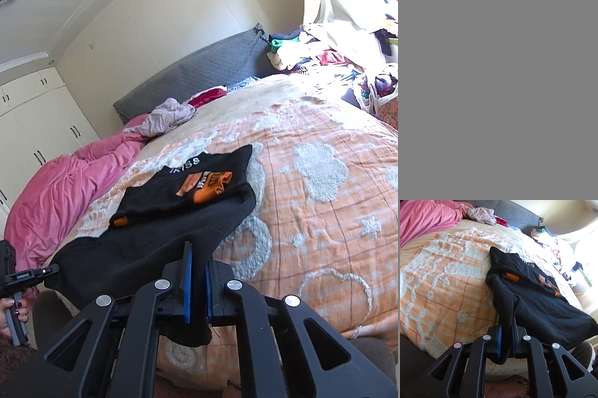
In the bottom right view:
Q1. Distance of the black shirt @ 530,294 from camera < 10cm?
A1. No.

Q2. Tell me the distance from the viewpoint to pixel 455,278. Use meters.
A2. It's 0.207m away.

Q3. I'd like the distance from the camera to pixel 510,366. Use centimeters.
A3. 18.0cm, roughly.

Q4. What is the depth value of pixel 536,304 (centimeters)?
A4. The depth is 26.1cm.

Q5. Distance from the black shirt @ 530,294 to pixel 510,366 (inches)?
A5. Close to 8.5in.

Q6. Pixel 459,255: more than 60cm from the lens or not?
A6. No.

